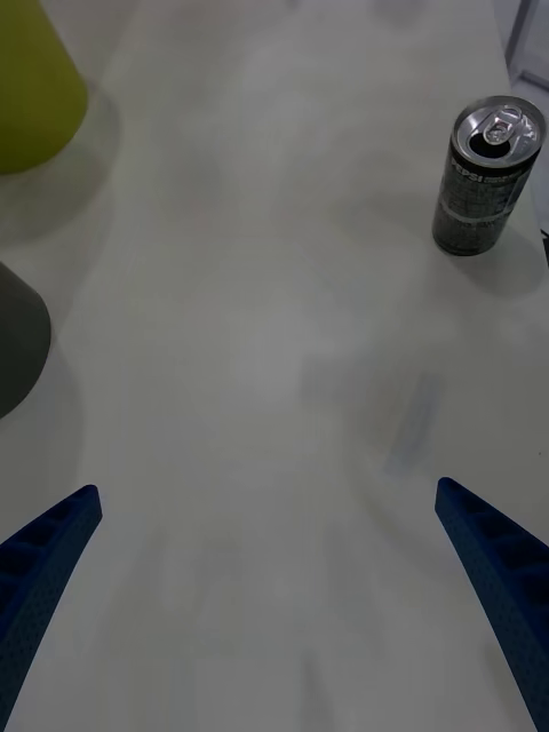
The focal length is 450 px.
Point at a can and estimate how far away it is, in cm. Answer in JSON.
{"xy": [491, 153], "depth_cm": 26.4}
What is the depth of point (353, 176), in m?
0.398
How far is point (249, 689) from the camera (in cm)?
29.8
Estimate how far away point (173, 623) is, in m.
0.320
